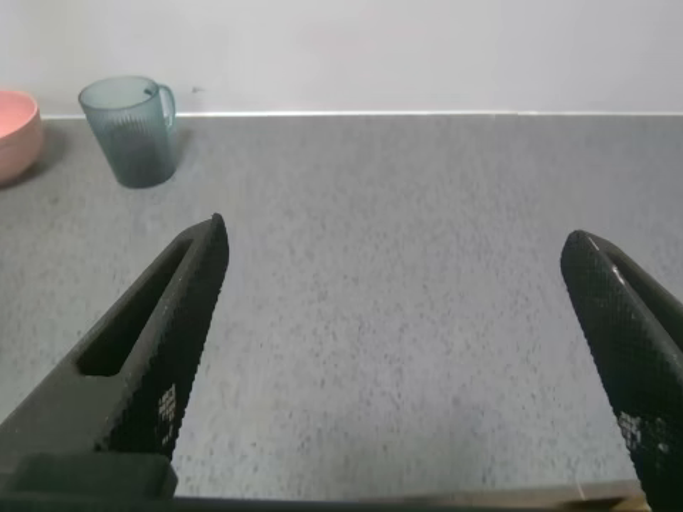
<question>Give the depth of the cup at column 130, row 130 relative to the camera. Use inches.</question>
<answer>20.4 in</answer>
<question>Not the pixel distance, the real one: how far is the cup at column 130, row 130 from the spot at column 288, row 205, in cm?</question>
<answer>19.1 cm</answer>
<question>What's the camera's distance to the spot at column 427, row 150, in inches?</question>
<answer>25.6 in</answer>
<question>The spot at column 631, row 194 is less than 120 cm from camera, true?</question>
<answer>yes</answer>
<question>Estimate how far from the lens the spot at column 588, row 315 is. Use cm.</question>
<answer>10.9 cm</answer>
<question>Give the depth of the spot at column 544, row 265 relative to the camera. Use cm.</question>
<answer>48.6 cm</answer>
